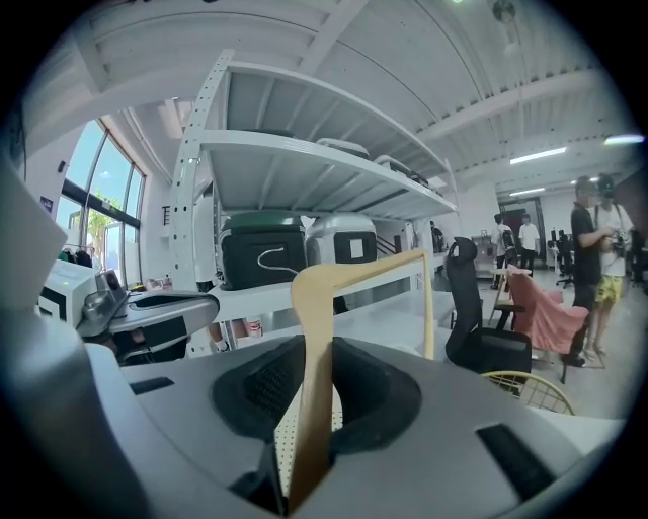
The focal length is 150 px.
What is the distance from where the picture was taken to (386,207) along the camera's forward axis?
104.1 centimetres

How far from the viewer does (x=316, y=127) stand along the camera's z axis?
0.71 meters

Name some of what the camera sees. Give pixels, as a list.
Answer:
- perforated wall (291, 429)

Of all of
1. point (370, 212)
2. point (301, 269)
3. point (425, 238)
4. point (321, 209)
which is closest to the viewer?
point (301, 269)

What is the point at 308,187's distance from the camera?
2.237ft

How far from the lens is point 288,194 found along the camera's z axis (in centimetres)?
72.9

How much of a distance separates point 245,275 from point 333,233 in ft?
1.19

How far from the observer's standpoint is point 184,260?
0.25m

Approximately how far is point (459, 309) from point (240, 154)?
1.25 m

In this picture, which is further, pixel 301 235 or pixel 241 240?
pixel 301 235

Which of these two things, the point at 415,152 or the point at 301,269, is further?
the point at 415,152

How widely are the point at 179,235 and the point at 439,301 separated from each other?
1642 mm

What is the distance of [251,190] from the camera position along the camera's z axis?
61.8 centimetres

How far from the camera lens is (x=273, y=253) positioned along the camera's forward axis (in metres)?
0.46

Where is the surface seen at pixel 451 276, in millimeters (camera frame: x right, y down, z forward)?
(735, 79, 704)

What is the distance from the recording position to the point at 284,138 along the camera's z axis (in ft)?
1.17

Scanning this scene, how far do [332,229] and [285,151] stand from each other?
13.24 inches

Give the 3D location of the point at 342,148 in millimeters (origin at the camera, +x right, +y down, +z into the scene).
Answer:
(106, -537, 622)
